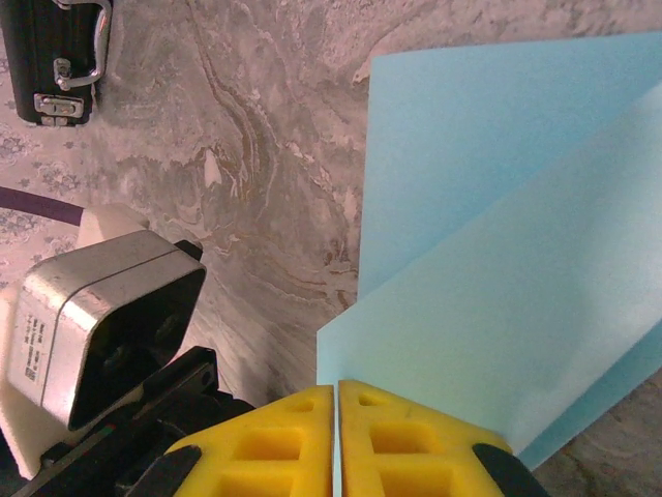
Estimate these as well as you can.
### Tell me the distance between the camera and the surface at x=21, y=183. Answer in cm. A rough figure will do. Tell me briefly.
60 cm.

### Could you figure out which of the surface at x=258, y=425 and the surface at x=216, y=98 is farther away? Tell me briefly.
The surface at x=216, y=98, by depth.

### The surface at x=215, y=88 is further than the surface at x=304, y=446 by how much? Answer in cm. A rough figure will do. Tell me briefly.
It's 11 cm deeper.

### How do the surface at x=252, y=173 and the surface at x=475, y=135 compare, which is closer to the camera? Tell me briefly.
That's the surface at x=475, y=135.

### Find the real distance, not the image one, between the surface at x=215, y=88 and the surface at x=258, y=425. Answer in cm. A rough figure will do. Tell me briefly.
Estimated: 15 cm.

